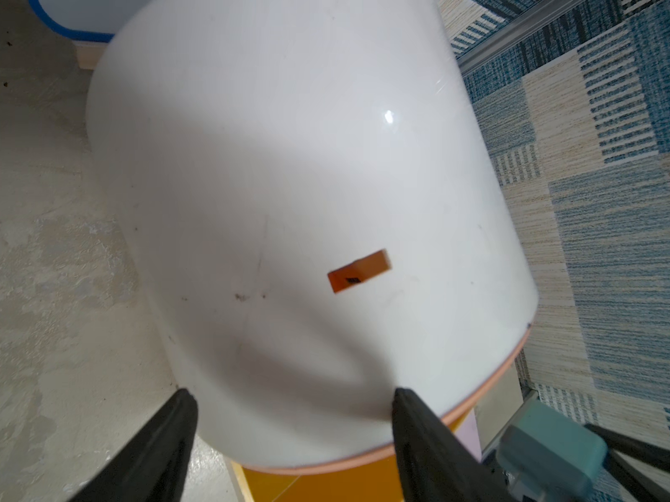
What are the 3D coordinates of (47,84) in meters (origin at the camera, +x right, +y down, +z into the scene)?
(-0.254, -0.138, 0.215)

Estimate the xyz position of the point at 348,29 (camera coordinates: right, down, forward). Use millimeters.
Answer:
(4, -69, 94)

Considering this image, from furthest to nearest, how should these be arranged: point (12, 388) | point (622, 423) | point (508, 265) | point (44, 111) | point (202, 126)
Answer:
point (622, 423) > point (44, 111) > point (12, 388) > point (508, 265) > point (202, 126)

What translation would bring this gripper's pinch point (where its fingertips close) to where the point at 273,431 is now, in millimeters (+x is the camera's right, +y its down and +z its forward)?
(-10, 12, 5)

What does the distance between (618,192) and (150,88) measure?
72.9 cm

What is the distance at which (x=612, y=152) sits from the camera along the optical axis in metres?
0.555

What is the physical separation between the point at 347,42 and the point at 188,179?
0.226ft

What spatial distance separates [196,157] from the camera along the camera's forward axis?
0.293 ft

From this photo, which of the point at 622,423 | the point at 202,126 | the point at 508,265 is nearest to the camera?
the point at 202,126

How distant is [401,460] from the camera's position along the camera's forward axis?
0.310 feet

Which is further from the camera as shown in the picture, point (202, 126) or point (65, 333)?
point (65, 333)

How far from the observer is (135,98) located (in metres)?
0.091

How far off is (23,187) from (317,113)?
0.892 feet

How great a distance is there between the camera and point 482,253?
115 mm

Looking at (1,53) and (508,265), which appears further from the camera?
(1,53)

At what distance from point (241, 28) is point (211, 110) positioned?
1.06 inches

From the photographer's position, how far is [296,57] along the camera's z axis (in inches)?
3.56

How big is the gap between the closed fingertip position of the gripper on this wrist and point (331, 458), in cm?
2.2

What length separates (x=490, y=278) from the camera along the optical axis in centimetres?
11.6

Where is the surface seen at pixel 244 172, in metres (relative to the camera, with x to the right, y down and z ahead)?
(-0.030, -0.024, 0.090)

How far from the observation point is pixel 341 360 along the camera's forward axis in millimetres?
97

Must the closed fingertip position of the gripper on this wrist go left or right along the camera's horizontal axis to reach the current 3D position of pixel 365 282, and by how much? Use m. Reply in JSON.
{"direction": "right", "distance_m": 0.022}

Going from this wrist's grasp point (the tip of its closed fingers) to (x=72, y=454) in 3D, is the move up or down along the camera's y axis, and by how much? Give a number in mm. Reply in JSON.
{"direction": "down", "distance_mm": 106}

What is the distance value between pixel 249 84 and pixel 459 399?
126 mm

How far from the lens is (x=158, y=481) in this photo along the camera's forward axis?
6.7 centimetres

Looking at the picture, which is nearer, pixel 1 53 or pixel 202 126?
pixel 202 126

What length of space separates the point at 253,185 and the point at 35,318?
0.249m
